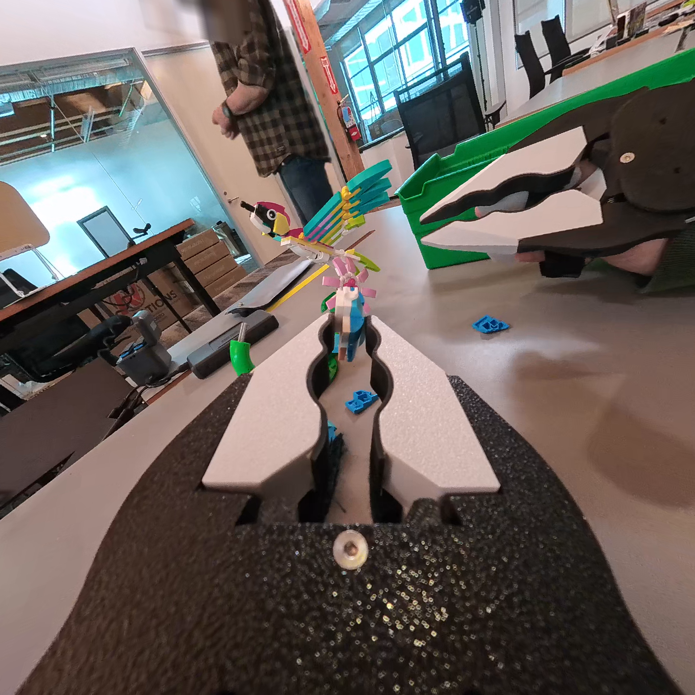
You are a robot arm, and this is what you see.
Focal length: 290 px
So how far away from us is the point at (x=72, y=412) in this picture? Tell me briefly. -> The point at (x=72, y=412) lies at roughly 16.6 inches from the camera.
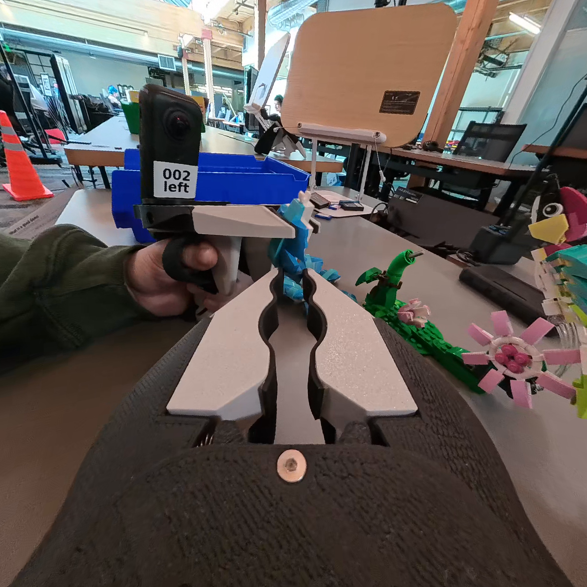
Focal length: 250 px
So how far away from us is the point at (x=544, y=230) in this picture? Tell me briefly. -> The point at (x=544, y=230) lies at roughly 6.0 inches from the camera.
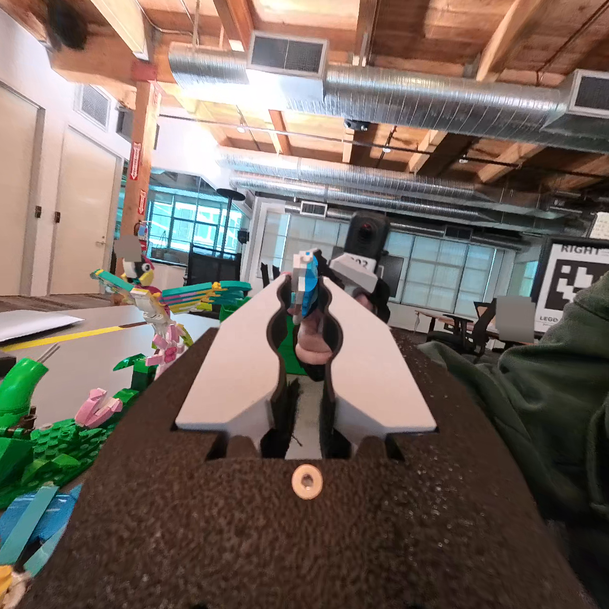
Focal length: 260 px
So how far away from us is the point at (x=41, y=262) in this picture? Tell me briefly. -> The point at (x=41, y=262) lies at roughly 135.3 inches from the camera.
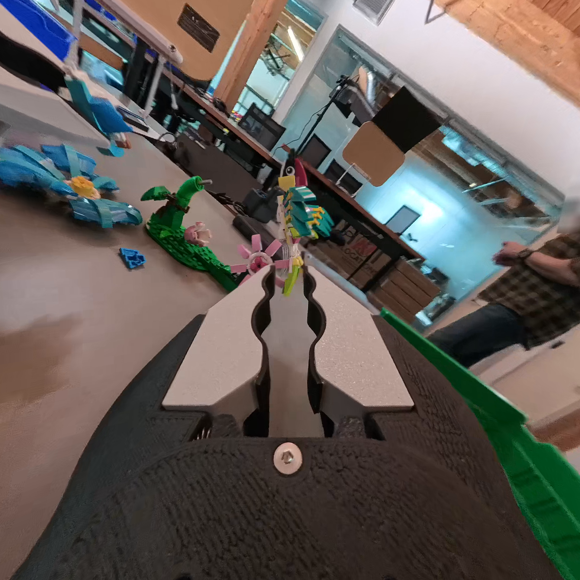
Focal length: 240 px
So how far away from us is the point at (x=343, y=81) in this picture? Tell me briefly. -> The point at (x=343, y=81) lies at roughly 55.0 inches from the camera.
